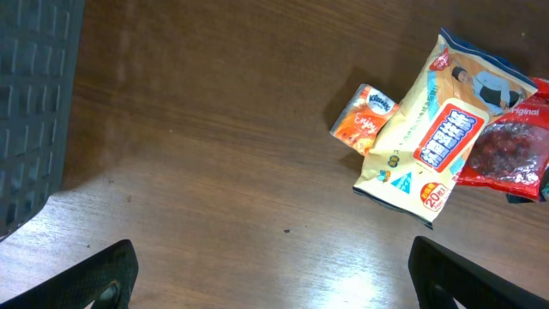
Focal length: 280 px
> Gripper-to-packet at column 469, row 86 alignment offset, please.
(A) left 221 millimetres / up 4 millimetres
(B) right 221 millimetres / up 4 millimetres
(B)
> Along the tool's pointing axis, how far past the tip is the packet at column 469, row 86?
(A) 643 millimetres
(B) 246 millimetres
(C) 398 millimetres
(B)
